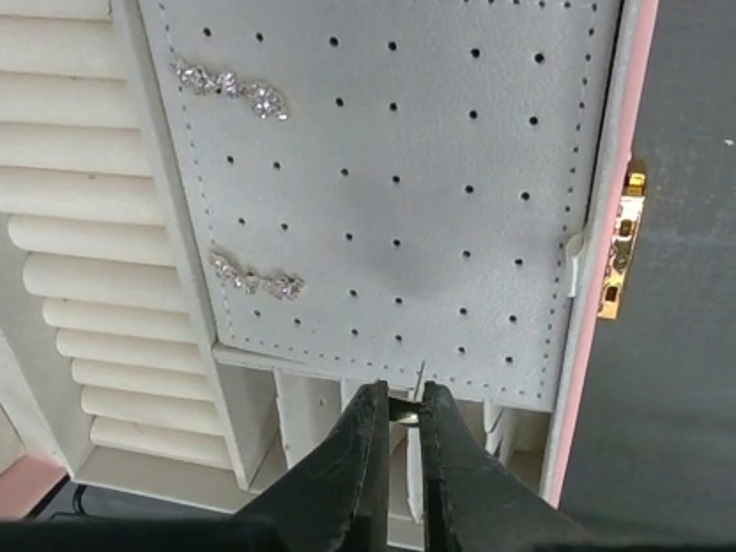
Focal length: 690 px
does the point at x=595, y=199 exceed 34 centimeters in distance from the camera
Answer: no
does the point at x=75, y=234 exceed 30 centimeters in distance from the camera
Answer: no
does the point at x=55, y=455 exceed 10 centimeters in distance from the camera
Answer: yes
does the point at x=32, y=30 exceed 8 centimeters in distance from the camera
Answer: yes
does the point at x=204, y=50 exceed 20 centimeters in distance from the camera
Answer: no
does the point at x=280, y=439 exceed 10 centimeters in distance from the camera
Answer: yes
